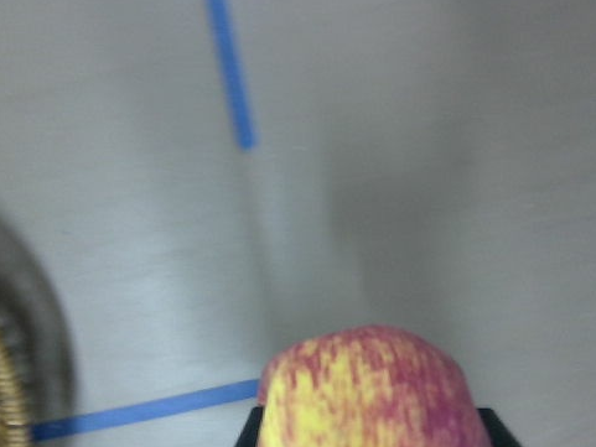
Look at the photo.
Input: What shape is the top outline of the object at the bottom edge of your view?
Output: Rounded, like a dome
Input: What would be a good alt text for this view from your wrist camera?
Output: A blurry close-up of a grey surface marked with blue lines, with a red and yellow object at the bottom and part of a round object at the left.
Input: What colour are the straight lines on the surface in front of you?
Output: Blue
Input: From where this photo was taken, how far away is point (x=133, y=136), in mm? A rough figure will do.
Output: 289
Input: Depth estimate for point (x=91, y=60), please. Measure in mm. A rough figure will do.
Output: 284
Input: What is the distance between point (x=91, y=60) and the point at (x=373, y=430), measured point to point, in mm? A rough figure will do.
Output: 240
Input: distance camera the point at (x=373, y=430)
Measure in mm. A rough figure will do.
Output: 109
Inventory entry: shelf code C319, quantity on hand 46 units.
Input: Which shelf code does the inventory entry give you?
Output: The inventory entry gives shelf code C319.
